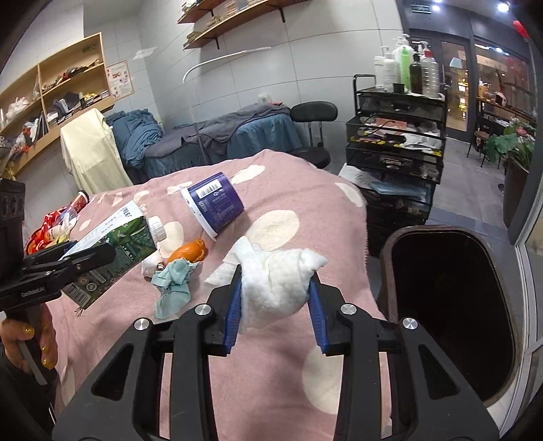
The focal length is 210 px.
Question: If the only one of the black cart at (394, 153) and the white tissue wad at (275, 282) left unmoved is the one nearest the lens, is the white tissue wad at (275, 282) left unmoved?
(A) no
(B) yes
Answer: B

Question: If a photographer sorted just the purple cup at (214, 204) and the black cart at (394, 153) into near and far layers, would the black cart at (394, 153) go in the background or the foreground?
(A) the foreground
(B) the background
Answer: B

Question: If you stuck a marker halfway between the black cart at (394, 153) and the purple cup at (214, 204), which side of the marker would the black cart at (394, 153) be on, left or right?
(A) right
(B) left
Answer: A

Question: If the photo is rotated 90 degrees clockwise, which ends up farther left: the purple cup at (214, 204) or the white tissue wad at (275, 282)?
(A) the purple cup
(B) the white tissue wad
Answer: B

